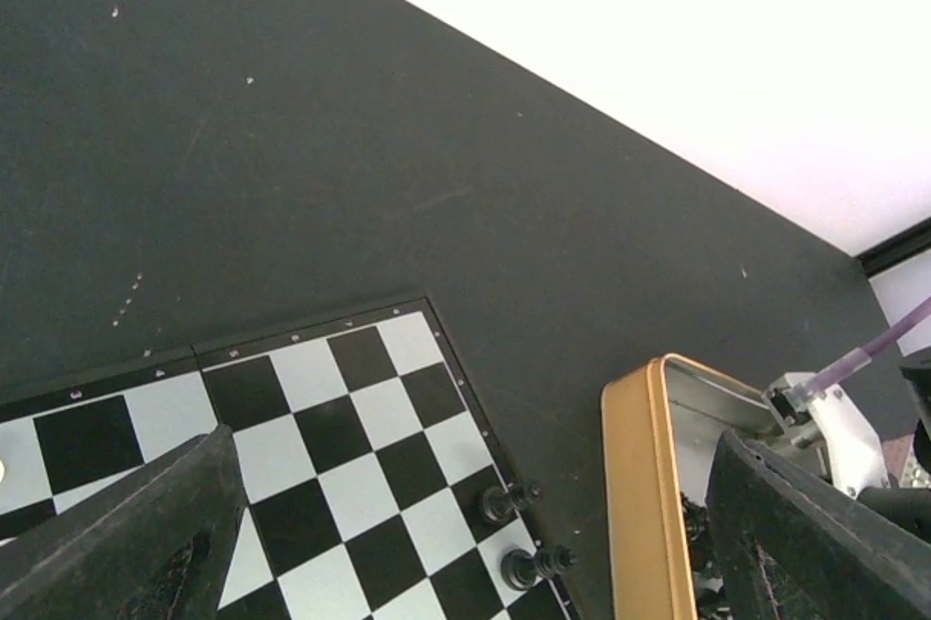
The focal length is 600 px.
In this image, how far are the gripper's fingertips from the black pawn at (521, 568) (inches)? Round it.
9 inches.
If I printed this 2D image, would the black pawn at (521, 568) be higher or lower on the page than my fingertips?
The black pawn at (521, 568) is lower in the 2D image.
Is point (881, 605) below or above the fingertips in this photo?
Point (881, 605) appears below the fingertips in the photo.
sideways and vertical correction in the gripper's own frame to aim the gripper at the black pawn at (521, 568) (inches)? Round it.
1 inch right; 8 inches down.
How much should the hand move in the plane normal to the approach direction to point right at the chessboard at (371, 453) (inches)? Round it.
2 inches left; 6 inches down.
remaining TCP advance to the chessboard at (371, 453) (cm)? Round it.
15 centimeters.
